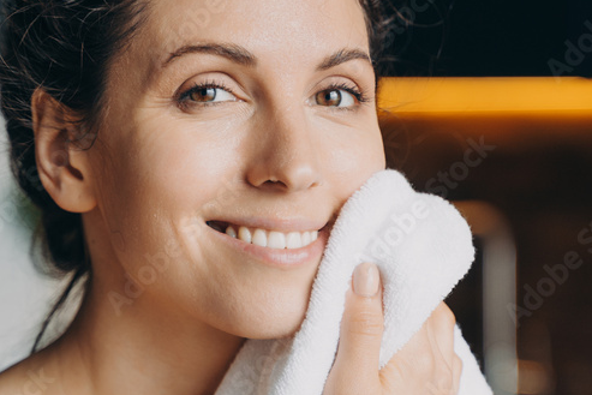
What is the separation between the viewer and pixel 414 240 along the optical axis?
91 centimetres

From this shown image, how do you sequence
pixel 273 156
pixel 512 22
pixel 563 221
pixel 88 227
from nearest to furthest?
pixel 273 156, pixel 88 227, pixel 512 22, pixel 563 221

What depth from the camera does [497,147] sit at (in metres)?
2.54

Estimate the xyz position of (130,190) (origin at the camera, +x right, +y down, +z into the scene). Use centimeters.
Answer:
(-15, -1, 91)

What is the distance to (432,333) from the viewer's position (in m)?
0.99

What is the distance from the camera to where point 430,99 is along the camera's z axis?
2.28m

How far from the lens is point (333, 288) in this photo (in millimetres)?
892

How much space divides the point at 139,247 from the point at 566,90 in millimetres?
1383

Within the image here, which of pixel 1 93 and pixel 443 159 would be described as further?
pixel 443 159

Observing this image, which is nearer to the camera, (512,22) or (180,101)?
(180,101)

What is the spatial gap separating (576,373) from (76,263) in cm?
164

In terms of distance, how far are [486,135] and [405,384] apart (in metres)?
1.68

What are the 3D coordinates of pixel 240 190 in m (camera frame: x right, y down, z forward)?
(-0.05, -0.01, 0.88)

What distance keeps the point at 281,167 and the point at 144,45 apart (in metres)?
0.18

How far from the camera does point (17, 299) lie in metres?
2.48

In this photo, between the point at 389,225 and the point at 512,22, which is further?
the point at 512,22

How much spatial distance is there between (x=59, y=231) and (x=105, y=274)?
0.18 m

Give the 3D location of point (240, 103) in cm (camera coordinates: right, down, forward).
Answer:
(-5, -8, 90)

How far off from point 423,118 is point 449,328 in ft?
5.02

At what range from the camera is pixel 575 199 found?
8.08 ft

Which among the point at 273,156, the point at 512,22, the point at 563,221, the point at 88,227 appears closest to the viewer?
the point at 273,156

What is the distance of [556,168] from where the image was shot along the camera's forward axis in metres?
2.48

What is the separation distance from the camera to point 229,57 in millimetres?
884
